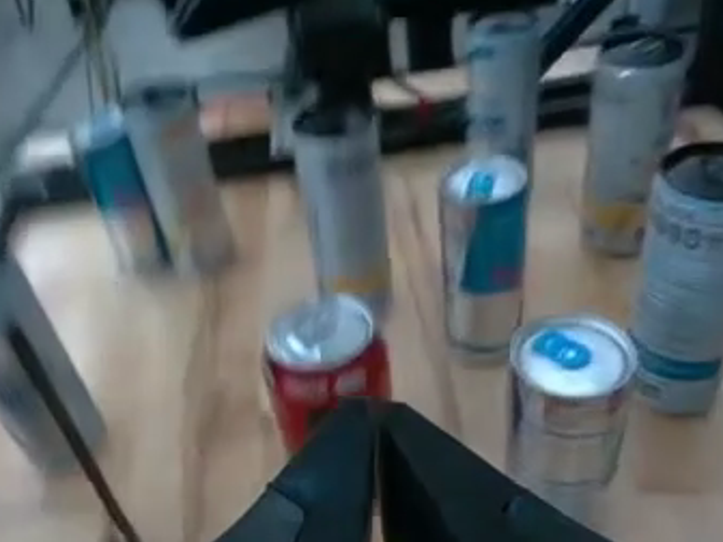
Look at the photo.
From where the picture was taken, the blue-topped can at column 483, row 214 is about 0.40 meters away.
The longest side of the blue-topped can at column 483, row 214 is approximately 0.13 meters.
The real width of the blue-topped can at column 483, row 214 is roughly 0.05 meters.
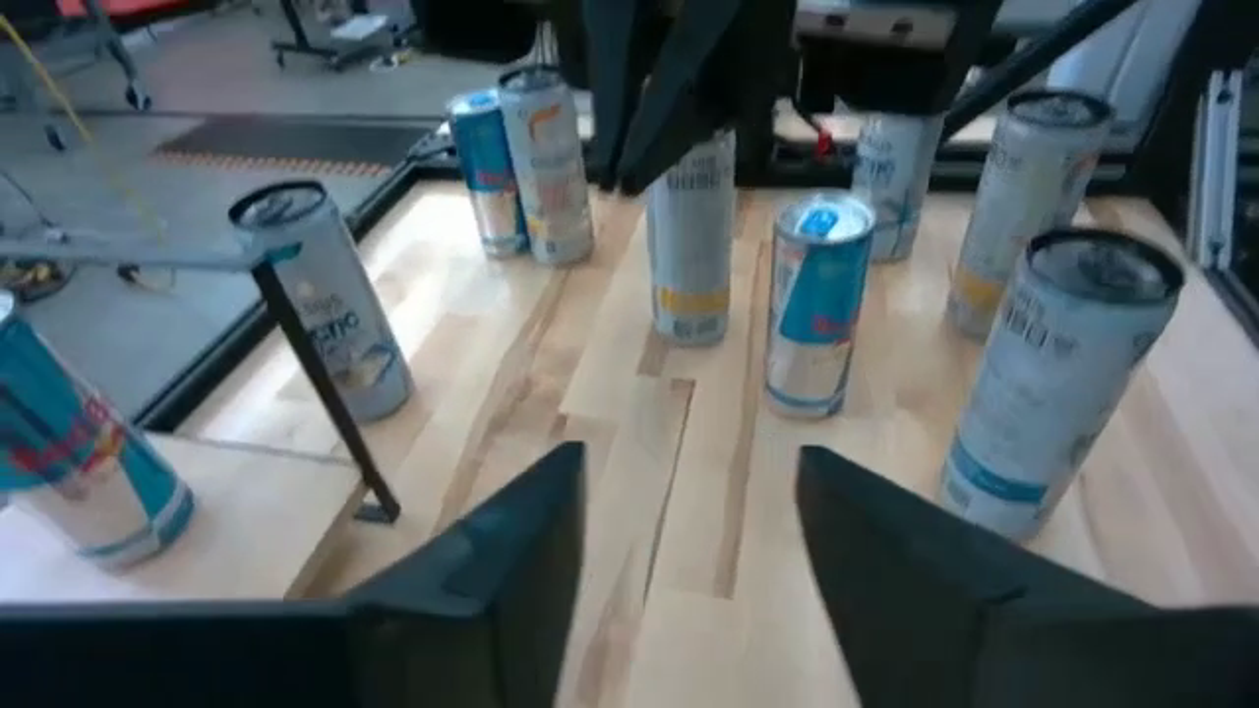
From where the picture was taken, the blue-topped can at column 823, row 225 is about 0.33 meters away.
